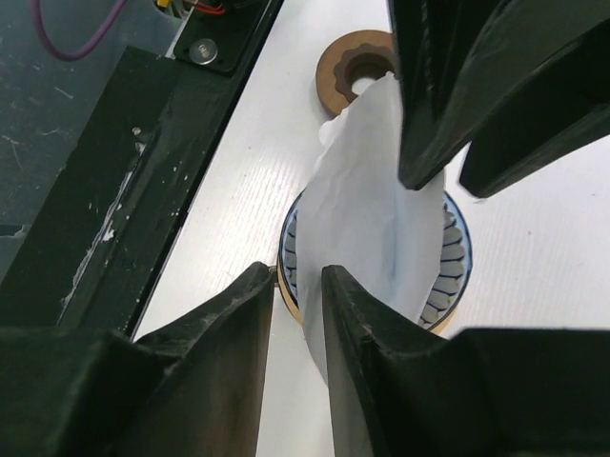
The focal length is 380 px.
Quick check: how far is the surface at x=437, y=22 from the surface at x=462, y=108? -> 28 millimeters.
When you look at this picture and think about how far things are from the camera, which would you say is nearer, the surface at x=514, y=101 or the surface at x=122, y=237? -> The surface at x=514, y=101.
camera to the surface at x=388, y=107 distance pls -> 150 millimeters.
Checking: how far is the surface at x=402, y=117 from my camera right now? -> 136 millimeters.
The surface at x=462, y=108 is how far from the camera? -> 100 millimeters.
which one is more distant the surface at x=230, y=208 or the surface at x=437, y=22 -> The surface at x=230, y=208.
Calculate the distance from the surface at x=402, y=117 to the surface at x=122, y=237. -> 305 millimeters.
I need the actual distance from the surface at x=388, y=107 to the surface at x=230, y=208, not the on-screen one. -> 231 millimeters.
